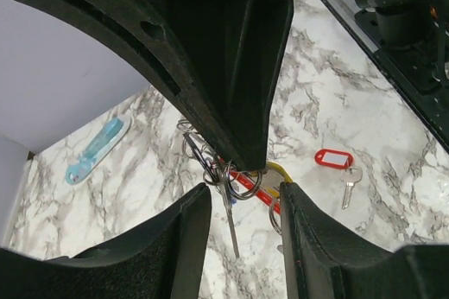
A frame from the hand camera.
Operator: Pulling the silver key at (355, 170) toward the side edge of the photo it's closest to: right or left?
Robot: right
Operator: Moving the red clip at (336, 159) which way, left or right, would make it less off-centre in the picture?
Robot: left
